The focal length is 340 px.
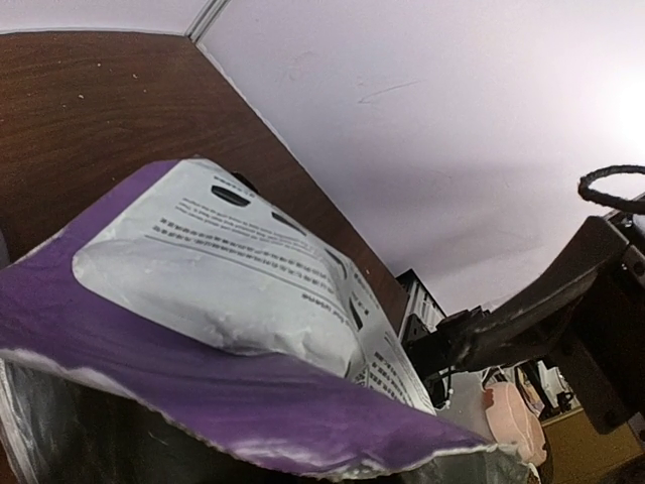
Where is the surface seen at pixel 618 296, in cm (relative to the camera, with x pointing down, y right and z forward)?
(1.9, 12.4, 11.0)

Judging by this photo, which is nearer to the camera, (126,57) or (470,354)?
(470,354)

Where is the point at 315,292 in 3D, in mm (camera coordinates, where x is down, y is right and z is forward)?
(13, -5, 109)

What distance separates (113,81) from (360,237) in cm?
48.7

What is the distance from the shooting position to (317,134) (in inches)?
24.99

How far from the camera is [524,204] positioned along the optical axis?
56.5 centimetres

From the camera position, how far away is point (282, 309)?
9.6cm

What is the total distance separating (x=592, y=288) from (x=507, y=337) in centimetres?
4.8

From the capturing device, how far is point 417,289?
68.6 cm

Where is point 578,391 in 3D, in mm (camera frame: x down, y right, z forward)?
(61, 109, 114)

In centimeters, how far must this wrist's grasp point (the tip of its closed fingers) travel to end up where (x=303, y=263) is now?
5.6

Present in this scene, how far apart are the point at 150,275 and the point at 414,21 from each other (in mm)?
611

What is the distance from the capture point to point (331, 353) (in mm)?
96

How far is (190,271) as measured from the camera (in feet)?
0.298

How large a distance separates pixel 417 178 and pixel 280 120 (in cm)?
29.5

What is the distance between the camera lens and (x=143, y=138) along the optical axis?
0.355 metres

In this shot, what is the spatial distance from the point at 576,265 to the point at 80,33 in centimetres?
62.2

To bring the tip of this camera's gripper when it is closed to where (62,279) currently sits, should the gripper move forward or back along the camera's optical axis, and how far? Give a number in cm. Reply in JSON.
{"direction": "back", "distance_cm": 2.5}

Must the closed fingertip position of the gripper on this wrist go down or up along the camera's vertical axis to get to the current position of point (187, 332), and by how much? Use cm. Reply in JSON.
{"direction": "up", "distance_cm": 3.2}

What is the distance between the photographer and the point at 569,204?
533 millimetres

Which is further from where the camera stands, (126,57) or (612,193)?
(612,193)

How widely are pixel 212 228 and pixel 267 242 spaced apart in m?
0.021

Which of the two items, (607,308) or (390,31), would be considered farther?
(390,31)

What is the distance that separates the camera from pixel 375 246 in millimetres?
691

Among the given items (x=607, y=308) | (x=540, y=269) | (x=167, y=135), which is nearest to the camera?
(x=607, y=308)

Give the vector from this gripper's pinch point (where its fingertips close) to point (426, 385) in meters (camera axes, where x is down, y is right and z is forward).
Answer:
(0.157, 0.150, 0.401)

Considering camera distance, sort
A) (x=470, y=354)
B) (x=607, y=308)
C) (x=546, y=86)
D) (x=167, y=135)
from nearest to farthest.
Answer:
(x=470, y=354) → (x=607, y=308) → (x=167, y=135) → (x=546, y=86)
